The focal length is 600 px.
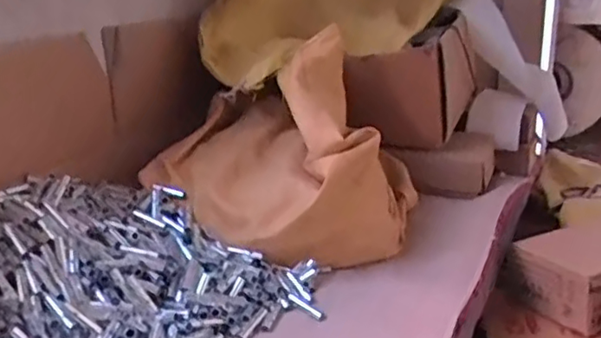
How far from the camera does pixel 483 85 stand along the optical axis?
103.2cm

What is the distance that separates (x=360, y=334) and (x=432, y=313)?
87mm

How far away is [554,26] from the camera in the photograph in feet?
6.245

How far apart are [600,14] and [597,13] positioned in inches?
0.50

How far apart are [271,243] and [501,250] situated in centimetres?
30.0

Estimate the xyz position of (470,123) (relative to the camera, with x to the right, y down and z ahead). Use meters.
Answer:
(0.316, -0.084, 1.121)

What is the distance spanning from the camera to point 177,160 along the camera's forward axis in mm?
763

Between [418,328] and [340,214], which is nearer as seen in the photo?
[418,328]

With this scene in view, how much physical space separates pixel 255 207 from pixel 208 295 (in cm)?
12.2

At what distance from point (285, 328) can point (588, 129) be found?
6.208 feet

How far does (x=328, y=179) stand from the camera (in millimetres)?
671

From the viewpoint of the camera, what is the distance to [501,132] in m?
1.124

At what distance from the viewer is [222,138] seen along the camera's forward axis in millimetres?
796

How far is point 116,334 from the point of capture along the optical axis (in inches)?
22.11

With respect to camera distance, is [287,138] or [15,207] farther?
[287,138]

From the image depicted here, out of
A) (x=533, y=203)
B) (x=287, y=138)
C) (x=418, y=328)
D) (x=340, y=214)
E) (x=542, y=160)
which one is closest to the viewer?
(x=418, y=328)

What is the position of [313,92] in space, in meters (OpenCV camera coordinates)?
(0.015, -0.094, 0.737)

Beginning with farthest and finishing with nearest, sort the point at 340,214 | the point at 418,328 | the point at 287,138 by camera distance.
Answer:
1. the point at 287,138
2. the point at 340,214
3. the point at 418,328

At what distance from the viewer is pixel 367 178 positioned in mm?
669

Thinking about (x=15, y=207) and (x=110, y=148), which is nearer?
(x=15, y=207)

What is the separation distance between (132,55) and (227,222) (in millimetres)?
274

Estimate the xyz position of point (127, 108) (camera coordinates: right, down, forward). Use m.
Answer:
(-0.236, -0.082, 0.827)

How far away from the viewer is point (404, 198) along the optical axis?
819 millimetres
